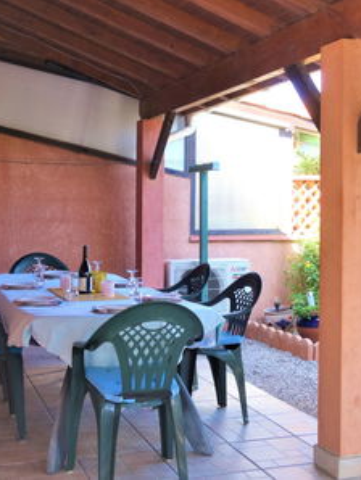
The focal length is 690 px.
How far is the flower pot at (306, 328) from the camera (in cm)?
699.2
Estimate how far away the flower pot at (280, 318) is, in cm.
746.1
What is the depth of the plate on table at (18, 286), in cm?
438.7
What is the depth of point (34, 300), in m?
3.683
